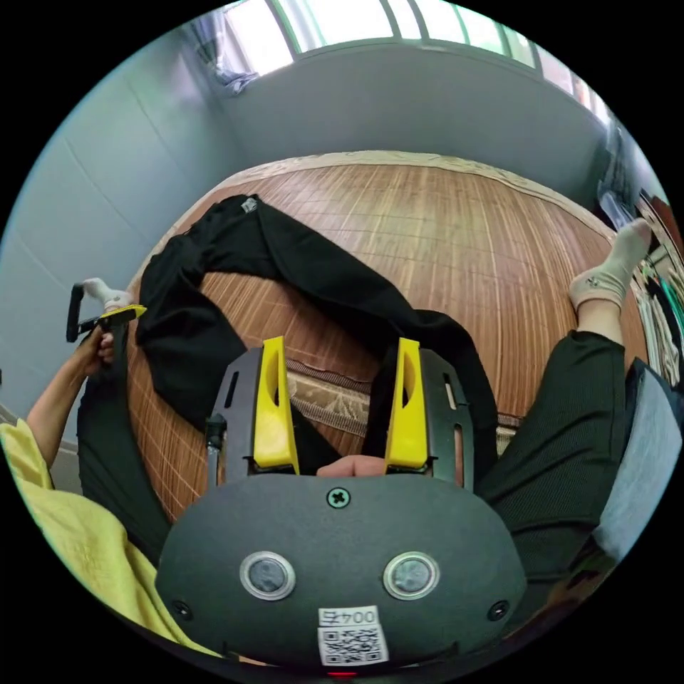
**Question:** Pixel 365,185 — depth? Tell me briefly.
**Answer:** Looking through the camera, pixel 365,185 is about 0.465 m away.

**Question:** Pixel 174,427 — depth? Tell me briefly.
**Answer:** Looking through the camera, pixel 174,427 is about 0.262 m away.

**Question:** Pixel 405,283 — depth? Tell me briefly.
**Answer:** Looking through the camera, pixel 405,283 is about 0.313 m away.

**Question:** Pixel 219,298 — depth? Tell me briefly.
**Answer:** Looking through the camera, pixel 219,298 is about 0.385 m away.

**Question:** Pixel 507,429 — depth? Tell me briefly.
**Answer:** Looking through the camera, pixel 507,429 is about 0.188 m away.

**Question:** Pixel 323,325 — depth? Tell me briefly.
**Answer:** Looking through the camera, pixel 323,325 is about 0.298 m away.

